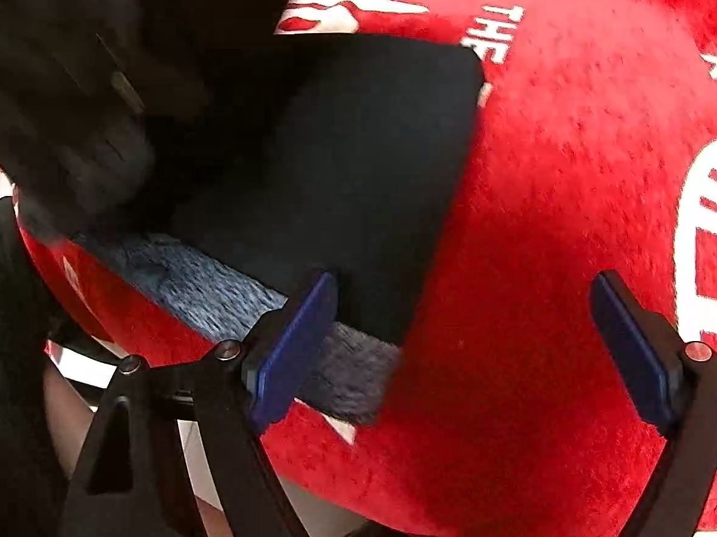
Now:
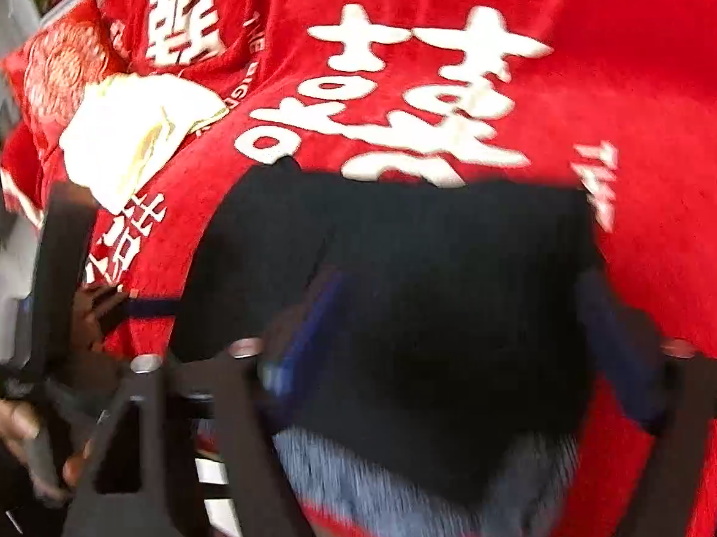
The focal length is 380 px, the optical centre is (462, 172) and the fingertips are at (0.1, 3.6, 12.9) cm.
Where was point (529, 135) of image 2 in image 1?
out of view
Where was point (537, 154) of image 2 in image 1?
[440, 8]
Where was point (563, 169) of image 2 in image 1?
[462, 19]
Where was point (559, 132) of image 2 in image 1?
out of view
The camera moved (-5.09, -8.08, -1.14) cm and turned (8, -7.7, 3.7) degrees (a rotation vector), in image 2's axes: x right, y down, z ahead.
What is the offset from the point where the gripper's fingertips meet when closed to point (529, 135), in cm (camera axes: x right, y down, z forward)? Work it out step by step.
Same point in image 1: out of view, so can't triangulate
Depth by eye ≈ 35.2 cm
Right of the camera = (x − centre x) × depth / focal length = (529 − 462) × 35.2 / 380 = 6.2 cm
Down from the camera = (y − centre y) × depth / focal length = (135 − 172) × 35.2 / 380 = -3.4 cm
From the fingertips = (right, down, depth) − fingertips = (6.2, -3.4, 35.2) − (0.1, 3.6, 12.9) = (6.1, -7.0, 22.3) cm
Between the fingers? no
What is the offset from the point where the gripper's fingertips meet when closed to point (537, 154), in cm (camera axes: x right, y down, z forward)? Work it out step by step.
Same point in image 1: (440, 8)
Lens distortion: too large to triangulate
Depth by eye ≈ 32.9 cm
Right of the camera = (x − centre x) × depth / focal length = (537 − 462) × 32.9 / 380 = 6.5 cm
Down from the camera = (y − centre y) × depth / focal length = (154 − 172) × 32.9 / 380 = -1.6 cm
From the fingertips = (right, down, depth) − fingertips = (6.5, -1.6, 32.9) − (0.1, 3.6, 12.9) = (6.4, -5.2, 20.0) cm
Between the fingers? no
